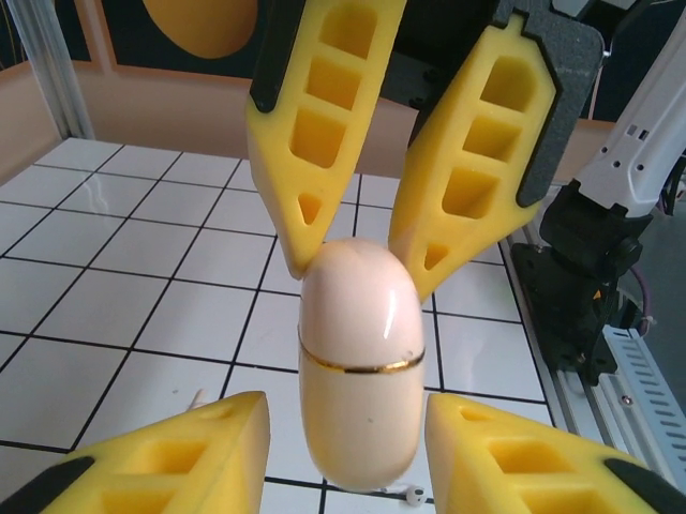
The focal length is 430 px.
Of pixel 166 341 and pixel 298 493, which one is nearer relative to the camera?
pixel 298 493

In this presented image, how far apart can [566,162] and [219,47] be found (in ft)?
1.980

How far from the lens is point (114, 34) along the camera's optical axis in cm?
66.5

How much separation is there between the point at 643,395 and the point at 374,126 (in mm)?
528

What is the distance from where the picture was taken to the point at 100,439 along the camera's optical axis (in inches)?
13.27

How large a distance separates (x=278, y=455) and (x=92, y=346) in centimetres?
21.2

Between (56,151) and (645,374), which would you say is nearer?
(645,374)

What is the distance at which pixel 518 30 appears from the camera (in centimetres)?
8.9

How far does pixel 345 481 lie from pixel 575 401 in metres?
0.401

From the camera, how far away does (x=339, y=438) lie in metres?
0.079

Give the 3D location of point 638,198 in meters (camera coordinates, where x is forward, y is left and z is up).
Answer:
(0.370, -0.262, 0.054)

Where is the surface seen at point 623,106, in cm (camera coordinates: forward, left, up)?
(65.7, -44.2, 23.9)

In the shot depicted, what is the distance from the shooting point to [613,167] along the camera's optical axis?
1.235 feet

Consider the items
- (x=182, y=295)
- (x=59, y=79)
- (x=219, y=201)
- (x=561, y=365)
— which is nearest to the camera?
(x=561, y=365)

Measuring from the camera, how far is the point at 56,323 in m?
0.420

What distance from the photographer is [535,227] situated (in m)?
0.618

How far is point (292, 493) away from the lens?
0.320 meters

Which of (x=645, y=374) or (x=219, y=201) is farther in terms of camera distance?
(x=219, y=201)

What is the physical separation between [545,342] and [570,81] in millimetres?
414

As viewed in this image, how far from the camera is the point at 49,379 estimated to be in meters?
0.374

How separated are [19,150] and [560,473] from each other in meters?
0.835

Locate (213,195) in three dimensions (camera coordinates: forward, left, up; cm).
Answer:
(61.6, 18.5, 9.3)

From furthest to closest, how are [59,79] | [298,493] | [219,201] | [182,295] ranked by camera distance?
[59,79]
[219,201]
[182,295]
[298,493]
